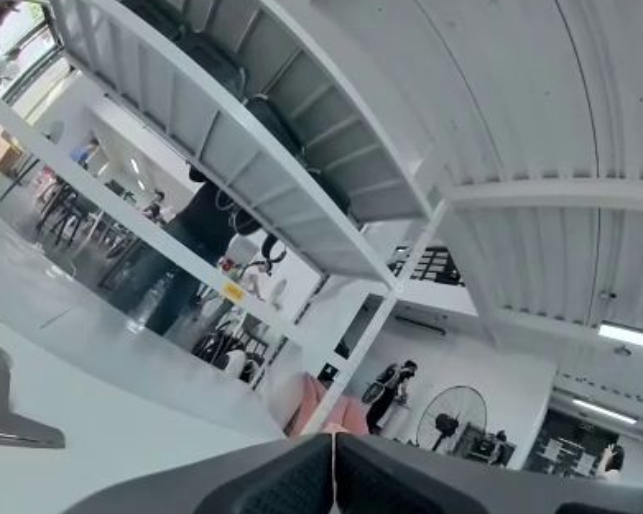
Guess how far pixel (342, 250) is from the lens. Roughly 1.19 m.
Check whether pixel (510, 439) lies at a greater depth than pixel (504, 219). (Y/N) Y
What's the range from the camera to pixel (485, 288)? Maybe 2.95 m.
